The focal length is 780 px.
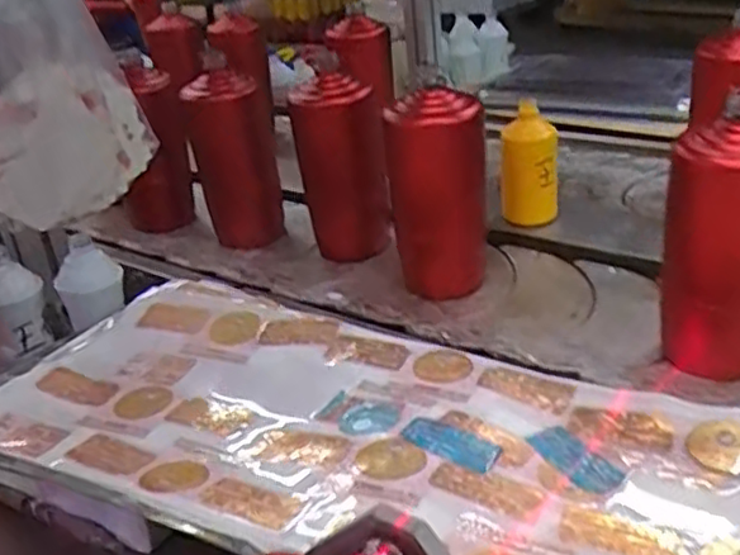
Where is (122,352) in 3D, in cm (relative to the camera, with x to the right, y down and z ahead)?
(-19.1, 5.8, 60.5)

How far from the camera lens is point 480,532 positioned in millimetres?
394

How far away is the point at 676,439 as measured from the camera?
1.499 ft

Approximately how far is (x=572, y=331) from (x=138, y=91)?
50.0cm

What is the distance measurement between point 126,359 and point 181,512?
204 mm

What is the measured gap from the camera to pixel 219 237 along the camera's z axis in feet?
2.76

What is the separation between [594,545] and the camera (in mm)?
387

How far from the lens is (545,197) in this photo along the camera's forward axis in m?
0.76

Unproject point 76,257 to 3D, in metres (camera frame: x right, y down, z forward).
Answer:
(-0.241, -0.016, 0.644)

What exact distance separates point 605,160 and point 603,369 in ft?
1.48

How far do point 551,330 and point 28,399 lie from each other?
0.40 m

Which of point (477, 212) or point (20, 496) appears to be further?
point (477, 212)

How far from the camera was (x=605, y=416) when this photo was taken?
47.8 cm

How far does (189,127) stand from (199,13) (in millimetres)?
1170

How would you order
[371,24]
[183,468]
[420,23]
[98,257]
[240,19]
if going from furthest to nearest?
[240,19], [420,23], [371,24], [98,257], [183,468]

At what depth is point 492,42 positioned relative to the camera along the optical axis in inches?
54.42

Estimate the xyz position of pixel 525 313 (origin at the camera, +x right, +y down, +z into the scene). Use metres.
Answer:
(0.133, 0.031, 0.666)

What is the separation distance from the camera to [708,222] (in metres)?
0.50

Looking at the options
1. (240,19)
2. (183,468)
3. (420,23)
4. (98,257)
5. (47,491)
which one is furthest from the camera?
(240,19)

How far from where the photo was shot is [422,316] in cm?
66.2

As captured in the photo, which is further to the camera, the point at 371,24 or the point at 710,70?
the point at 371,24

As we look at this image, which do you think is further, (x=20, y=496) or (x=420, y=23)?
(x=420, y=23)

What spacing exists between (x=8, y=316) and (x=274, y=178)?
34.5 centimetres
